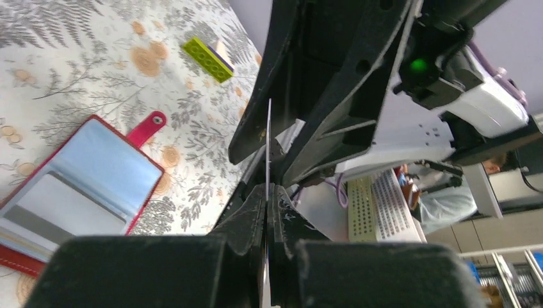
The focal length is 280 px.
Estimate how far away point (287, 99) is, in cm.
19.4
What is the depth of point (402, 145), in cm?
44.7
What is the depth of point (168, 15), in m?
0.468
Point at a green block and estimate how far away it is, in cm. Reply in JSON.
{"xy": [194, 47], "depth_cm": 46.7}
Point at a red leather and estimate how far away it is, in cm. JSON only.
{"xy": [17, 261], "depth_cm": 21.1}
